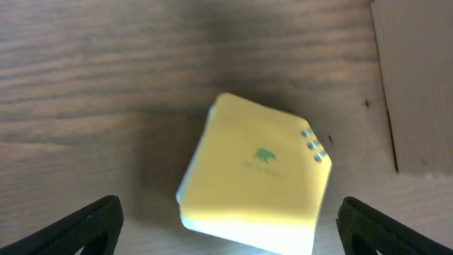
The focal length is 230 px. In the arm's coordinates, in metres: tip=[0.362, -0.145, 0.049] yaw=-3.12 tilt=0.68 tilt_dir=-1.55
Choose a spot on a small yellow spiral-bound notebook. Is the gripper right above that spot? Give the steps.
Small yellow spiral-bound notebook: pixel (250, 191)
Going straight down, the gripper lands at: (226, 202)
Error right in the image: about 0.014 m
Error up in the image: about 0.006 m
Image right, in the arm's axes = (cos(yaw), sin(yaw)) = (cos(-3.12), sin(-3.12)) = (-1.000, -0.022)
Image up, in the arm's axes = (-sin(yaw), cos(yaw)) = (0.022, -1.000)
Move = error right * image right + error up * image up = 0.014 * (-1.000, -0.022) + 0.006 * (0.022, -1.000) = (-0.014, -0.006) m
Goal = tip + move = (0.362, -0.145) + (-0.014, -0.006) = (0.348, -0.151) m
Distance to move = sqrt((-0.014)^2 + (-0.006)^2) = 0.015 m
Lined up (within 0.02 m)? 0.015 < 0.02, so yes
